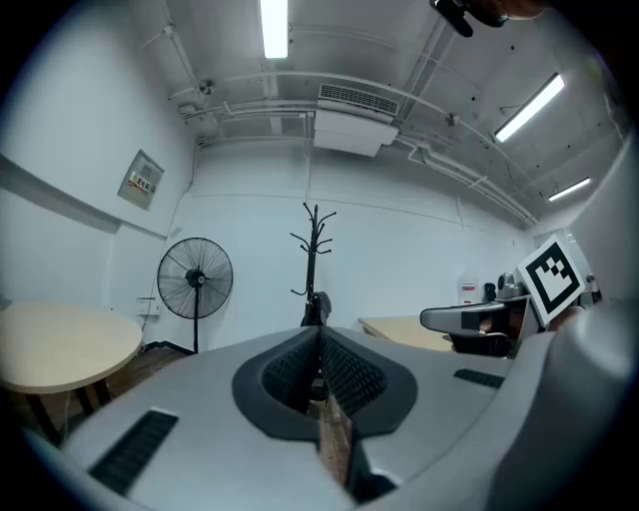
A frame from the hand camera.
<question>how far apart the spot at pixel <251, 239> and the spot at pixel <265, 190>
Give it in m.</question>
<answer>Estimated: 0.72m.</answer>
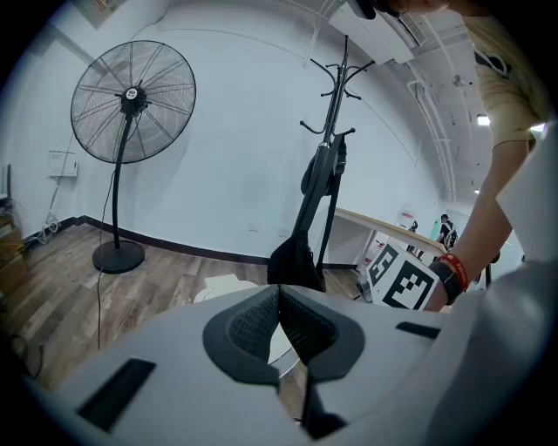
<question>how far apart the spot at pixel <330, 291> and the spot at pixel <309, 320>
Give it in m.</question>
<answer>Estimated: 1.46m.</answer>
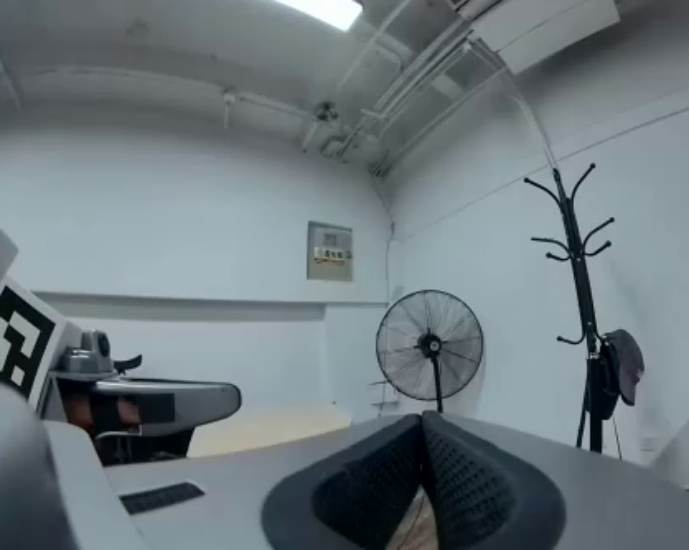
<question>how far apart the spot at pixel <424, 307> and the spot at pixel <521, 88>
Give it in m.</question>
<answer>Estimated: 2.07m.</answer>
